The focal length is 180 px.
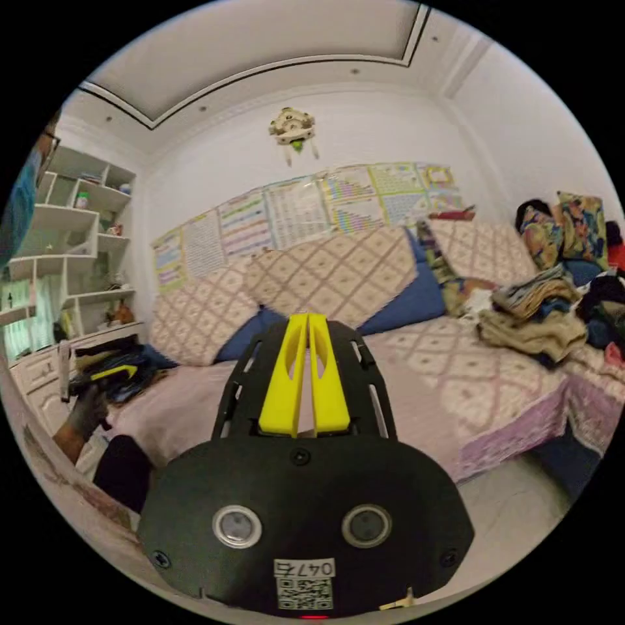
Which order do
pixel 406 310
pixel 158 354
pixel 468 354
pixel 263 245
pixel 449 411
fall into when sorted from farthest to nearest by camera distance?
pixel 263 245, pixel 158 354, pixel 406 310, pixel 468 354, pixel 449 411

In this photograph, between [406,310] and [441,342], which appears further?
[406,310]

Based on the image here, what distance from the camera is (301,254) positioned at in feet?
4.19

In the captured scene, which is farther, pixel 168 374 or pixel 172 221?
pixel 172 221

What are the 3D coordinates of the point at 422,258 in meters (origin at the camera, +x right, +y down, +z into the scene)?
(0.815, -0.437, 1.213)

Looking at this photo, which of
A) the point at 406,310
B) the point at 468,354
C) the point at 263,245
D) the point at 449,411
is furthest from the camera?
the point at 263,245

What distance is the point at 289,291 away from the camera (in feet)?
4.04

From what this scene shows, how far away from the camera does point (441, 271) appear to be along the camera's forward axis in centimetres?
118.6

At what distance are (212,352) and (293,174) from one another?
1.91 m

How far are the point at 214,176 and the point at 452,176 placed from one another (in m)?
2.94

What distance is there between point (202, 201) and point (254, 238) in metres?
0.95

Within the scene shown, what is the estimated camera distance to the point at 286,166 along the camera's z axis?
5.252 feet

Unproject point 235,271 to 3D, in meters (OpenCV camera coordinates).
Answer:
(-0.655, -0.363, 1.386)

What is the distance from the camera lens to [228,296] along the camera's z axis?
1.32m

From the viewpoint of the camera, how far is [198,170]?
164.5 centimetres

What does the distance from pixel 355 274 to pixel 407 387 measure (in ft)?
2.69

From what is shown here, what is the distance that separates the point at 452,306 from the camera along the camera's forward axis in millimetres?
1089

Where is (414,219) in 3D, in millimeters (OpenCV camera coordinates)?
(1033, -1009, 1597)

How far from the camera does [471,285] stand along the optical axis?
3.269 feet

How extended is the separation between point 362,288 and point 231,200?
1.78 m

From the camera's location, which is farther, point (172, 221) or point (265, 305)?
point (172, 221)

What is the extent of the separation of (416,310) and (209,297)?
60.64 inches

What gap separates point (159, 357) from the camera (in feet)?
4.21
